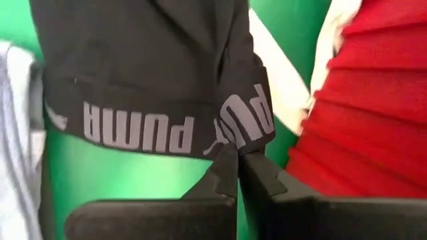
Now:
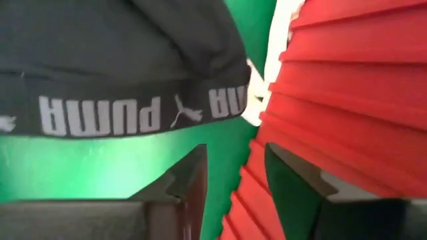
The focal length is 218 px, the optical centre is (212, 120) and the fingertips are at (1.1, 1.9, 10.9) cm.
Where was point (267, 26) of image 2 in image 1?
[315, 31]
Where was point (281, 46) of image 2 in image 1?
[330, 53]
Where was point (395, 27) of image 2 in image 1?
out of view
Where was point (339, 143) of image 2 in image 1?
[397, 153]
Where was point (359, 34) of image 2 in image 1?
[422, 42]
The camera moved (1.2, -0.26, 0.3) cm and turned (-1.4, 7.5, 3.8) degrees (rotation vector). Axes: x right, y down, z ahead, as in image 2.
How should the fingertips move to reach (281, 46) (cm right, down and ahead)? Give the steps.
In image 1: (330, 53)
Lens distortion: small
Corrected for the turn = (330, 53) rotated by (1.4, -7.5, -3.8) degrees = (292, 45)
Shift in x = 292 - 281 = 11 px
Pixels from centre = 292 - 212 = 80 px
Depth = (focal length × move right - pixels from centre × move ahead) / shift = (218 × 1.2 - 80 × 0.3) / 11 = (261.6 - 24) / 11 = 237.6 / 11 = 21.6 cm
Right of the camera ≈ 7.0 cm
Down from the camera ≈ -7.4 cm
From the fingertips = (right, down, depth) - fingertips = (7.0, -7.4, 21.6) - (1.1, 1.9, 10.9) = (5.9, -9.3, 10.7) cm
Between the fingers? no
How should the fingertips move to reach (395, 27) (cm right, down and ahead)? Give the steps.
In image 1: out of view, so can't triangulate
Depth by eye ≈ 11.5 cm
Right of the camera ≈ 9.8 cm
Down from the camera ≈ -5.0 cm
From the fingertips = (right, down, depth) - fingertips = (9.8, -5.0, 11.5) - (1.1, 1.9, 10.9) = (8.7, -6.9, 0.6) cm
Between the fingers? no
